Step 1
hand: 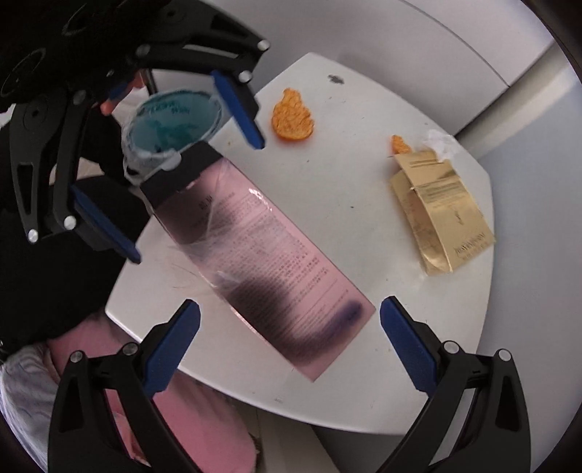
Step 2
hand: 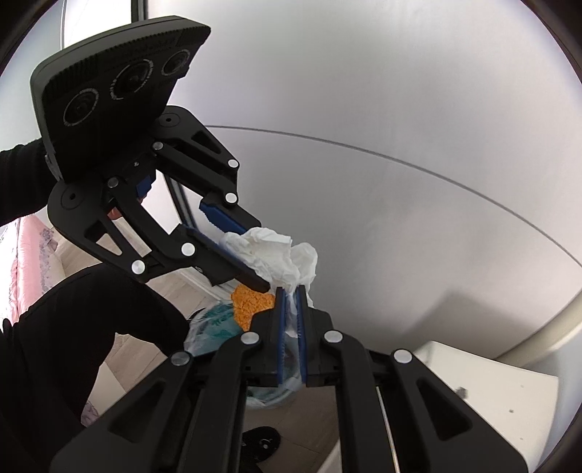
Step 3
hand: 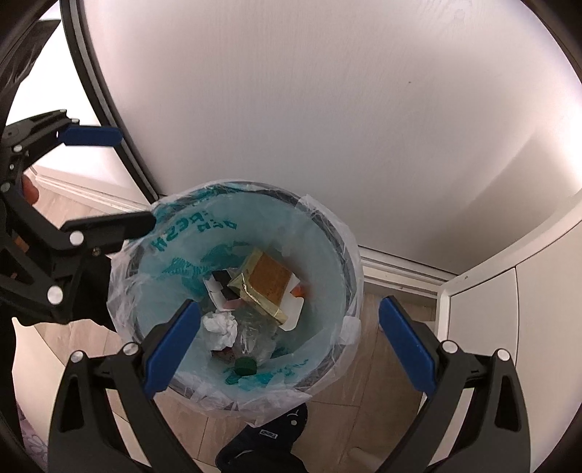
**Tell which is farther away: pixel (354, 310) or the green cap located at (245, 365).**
the green cap located at (245, 365)

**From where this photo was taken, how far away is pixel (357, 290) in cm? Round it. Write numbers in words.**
sixteen centimetres

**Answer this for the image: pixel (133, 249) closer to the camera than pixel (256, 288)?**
yes

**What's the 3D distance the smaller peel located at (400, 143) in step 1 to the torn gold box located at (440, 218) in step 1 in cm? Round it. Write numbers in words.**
nine centimetres

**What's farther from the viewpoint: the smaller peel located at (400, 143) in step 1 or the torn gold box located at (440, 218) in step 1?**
the smaller peel

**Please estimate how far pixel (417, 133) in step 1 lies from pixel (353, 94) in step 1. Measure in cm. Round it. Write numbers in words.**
nine centimetres

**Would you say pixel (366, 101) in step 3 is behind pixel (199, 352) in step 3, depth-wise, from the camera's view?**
no

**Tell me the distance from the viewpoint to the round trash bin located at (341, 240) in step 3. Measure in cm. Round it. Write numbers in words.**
nineteen centimetres

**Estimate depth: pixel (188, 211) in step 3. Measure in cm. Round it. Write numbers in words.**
twenty-one centimetres

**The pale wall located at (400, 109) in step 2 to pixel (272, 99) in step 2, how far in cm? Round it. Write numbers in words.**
fourteen centimetres

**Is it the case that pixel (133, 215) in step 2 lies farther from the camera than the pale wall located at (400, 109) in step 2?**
no

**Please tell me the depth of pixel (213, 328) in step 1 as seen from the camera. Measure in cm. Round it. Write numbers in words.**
thirteen centimetres

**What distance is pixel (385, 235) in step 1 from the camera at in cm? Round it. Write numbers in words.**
seventeen centimetres

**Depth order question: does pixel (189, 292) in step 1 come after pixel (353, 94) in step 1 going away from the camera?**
no

